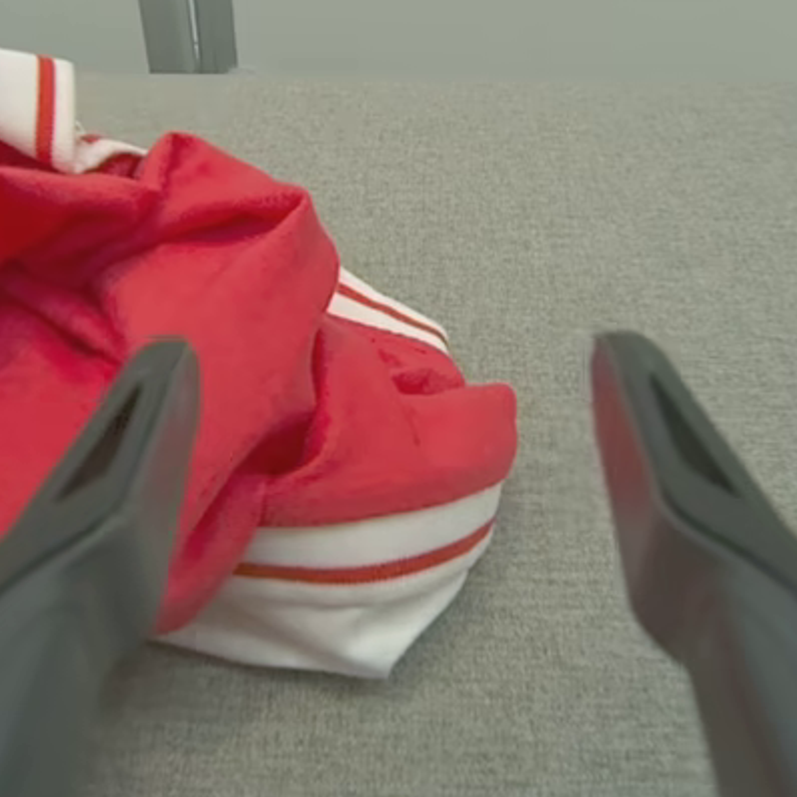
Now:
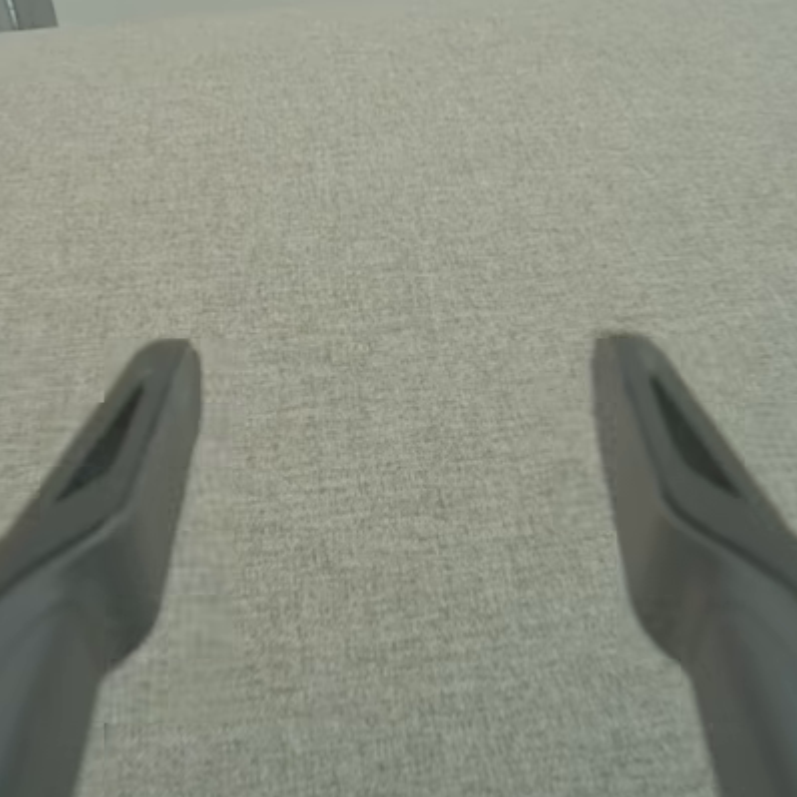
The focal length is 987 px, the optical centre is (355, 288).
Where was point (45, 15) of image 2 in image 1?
[227, 49]
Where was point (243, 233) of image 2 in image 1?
[462, 305]
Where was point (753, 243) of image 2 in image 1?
out of view
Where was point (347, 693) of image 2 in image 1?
[581, 791]
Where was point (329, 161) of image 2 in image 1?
[543, 240]
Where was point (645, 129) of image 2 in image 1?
out of view
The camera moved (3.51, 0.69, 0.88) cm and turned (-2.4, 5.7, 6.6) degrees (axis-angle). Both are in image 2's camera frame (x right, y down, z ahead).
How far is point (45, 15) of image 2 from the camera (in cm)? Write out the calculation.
In image 1: (227, 49)
Lens distortion: small
Without the rotation = (227, 49) rotated by (2.4, -5.7, -6.6) degrees = (94, 22)
Shift in x = 94 − 45 = 49 px
Pixels from centre = 94 − 355 = -261 px
Depth = (focal length × move right − pixels from centre × move ahead) / shift = (987 × 3.51 − (-261) × 0.88) / 49 = (3464.37 − (-229.68)) / 49 = 3694.05 / 49 = 75.4 cm
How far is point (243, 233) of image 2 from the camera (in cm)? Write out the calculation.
In image 1: (462, 305)
Lens distortion: small
Without the rotation = (462, 305) rotated by (2.4, -5.7, -6.6) degrees = (362, 257)
Shift in x = 362 − 243 = 119 px
Pixels from centre = 362 − 355 = 7 px
Depth = (focal length × move right − pixels from centre × move ahead) / shift = (987 × 3.51 − 7 × 0.88) / 119 = (3464.37 − 6.16) / 119 = 3458.21 / 119 = 29.1 cm
